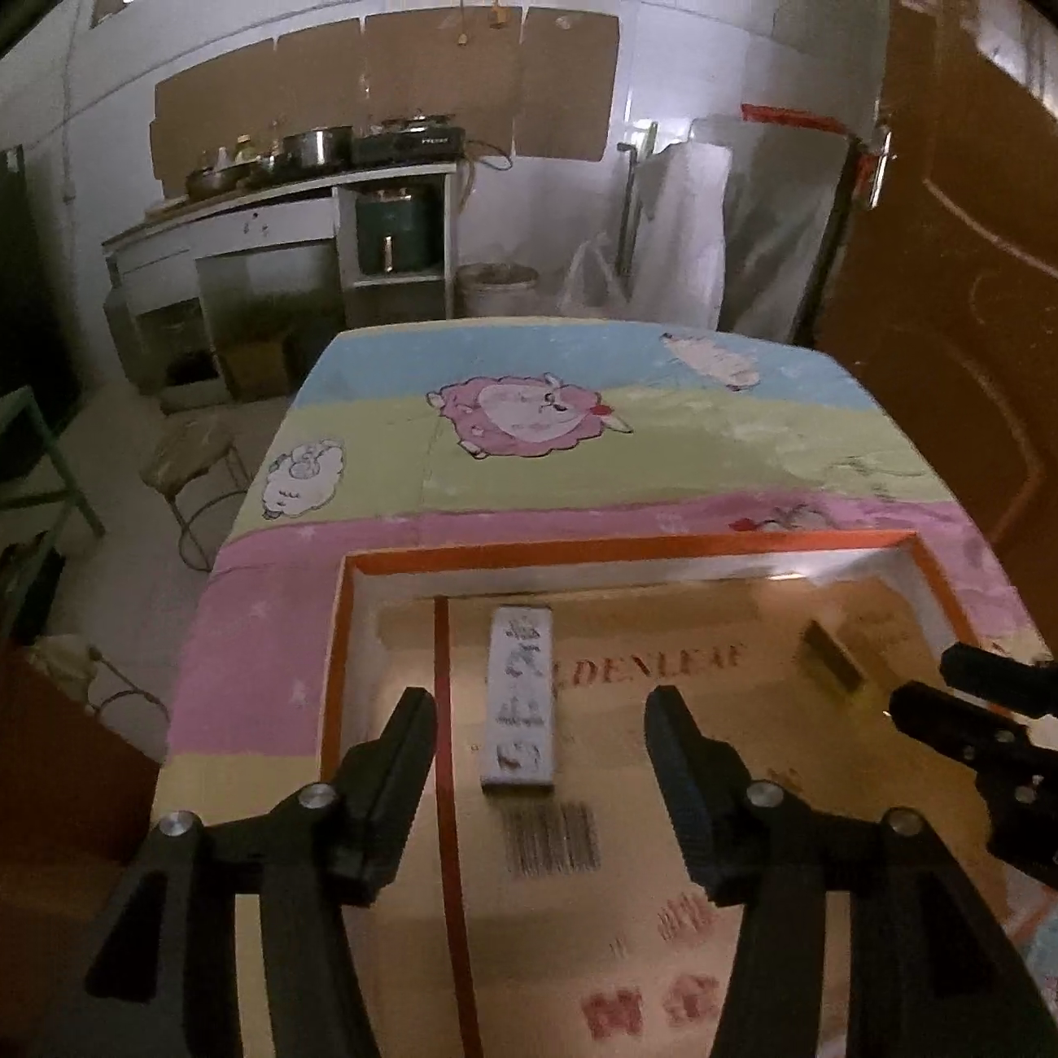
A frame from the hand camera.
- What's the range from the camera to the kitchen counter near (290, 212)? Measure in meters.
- Relative to the camera, the kitchen counter near (290, 212) sits at a depth of 1.021m.
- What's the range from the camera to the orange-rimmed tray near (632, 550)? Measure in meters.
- Relative to the camera, the orange-rimmed tray near (632, 550) sits at a depth of 0.215m.
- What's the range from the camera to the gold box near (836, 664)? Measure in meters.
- Relative to the camera, the gold box near (836, 664) sits at a depth of 0.197m.
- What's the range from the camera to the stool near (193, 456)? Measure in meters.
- Relative to the camera, the stool near (193, 456) sits at a depth of 0.888m.
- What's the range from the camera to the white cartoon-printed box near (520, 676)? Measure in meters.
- Relative to the camera, the white cartoon-printed box near (520, 676) sits at a depth of 0.186m.
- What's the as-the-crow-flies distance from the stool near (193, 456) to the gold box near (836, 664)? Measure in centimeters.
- The estimated distance from the gold box near (836, 664) to the stool near (193, 456) is 117.9cm.
